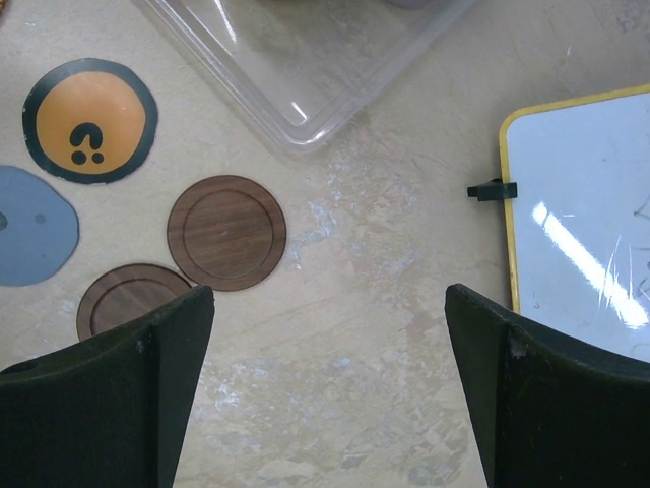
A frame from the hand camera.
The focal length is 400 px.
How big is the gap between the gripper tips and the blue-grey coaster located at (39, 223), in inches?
9.7

